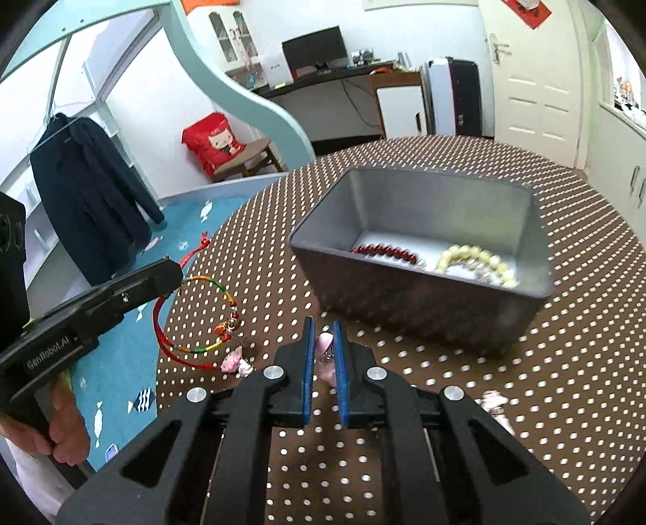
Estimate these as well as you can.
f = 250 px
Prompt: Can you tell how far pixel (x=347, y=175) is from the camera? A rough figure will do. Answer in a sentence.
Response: The distance between the lens and pixel (x=347, y=175) is 0.19 meters.

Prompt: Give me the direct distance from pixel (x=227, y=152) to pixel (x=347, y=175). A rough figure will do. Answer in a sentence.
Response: The distance of pixel (x=227, y=152) from pixel (x=347, y=175) is about 1.71 meters.

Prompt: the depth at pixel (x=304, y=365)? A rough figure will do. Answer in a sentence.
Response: Along the camera's viewing axis, pixel (x=304, y=365) is 0.09 meters out.

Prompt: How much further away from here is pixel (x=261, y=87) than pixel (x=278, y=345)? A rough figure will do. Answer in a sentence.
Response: Along the optical axis, pixel (x=261, y=87) is offset behind pixel (x=278, y=345) by 1.60 meters.

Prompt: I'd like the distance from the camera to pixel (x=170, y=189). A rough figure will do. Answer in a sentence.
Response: From the viewpoint of this photo, pixel (x=170, y=189) is 1.43 meters away.

